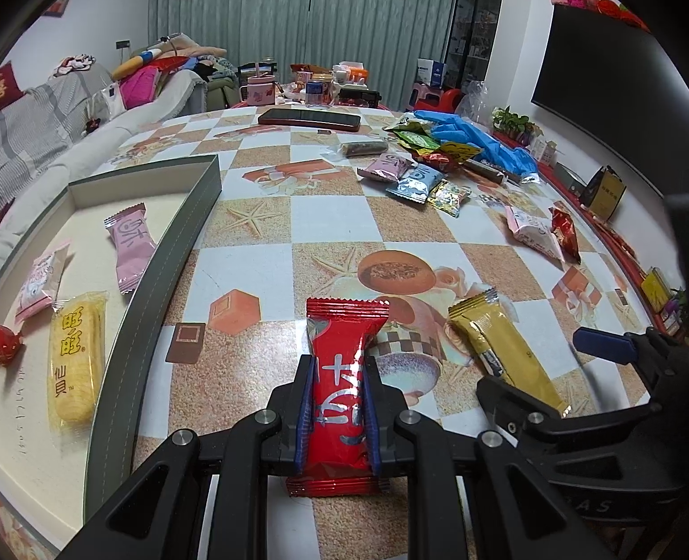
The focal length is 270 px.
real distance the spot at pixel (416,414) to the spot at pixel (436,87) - 312.3 centimeters
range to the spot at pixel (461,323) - 14.3 centimeters
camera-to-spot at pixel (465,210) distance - 24.8 centimeters
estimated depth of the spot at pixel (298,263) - 17.1 centimeters
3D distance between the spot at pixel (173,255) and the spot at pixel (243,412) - 9.8 centimeters
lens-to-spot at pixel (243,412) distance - 10.6 centimeters
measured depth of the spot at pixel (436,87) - 222.8 centimeters
